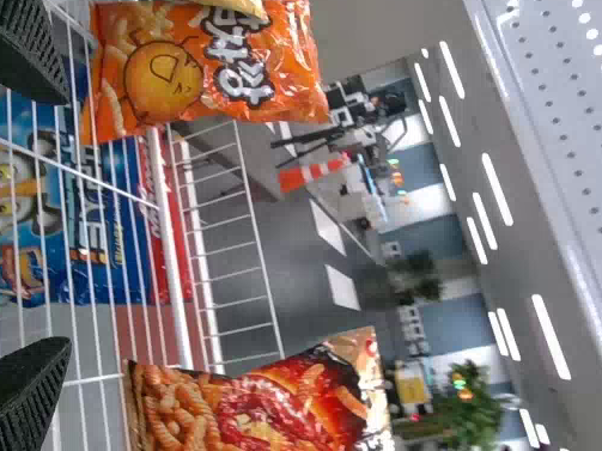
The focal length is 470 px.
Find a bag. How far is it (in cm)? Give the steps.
Location: (172, 60)
Endpoints: (92, 74), (316, 54)
Size in pixels = sqrt((316 - 92)^2 + (74 - 54)^2) = 225 px
True size: about 22.1 cm
Distance from the camera = focal length * true size / size in pixels = 470 * 22.1 / 225 = 46.2 cm
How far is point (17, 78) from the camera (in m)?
0.133
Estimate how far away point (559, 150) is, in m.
0.373
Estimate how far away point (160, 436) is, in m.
0.343
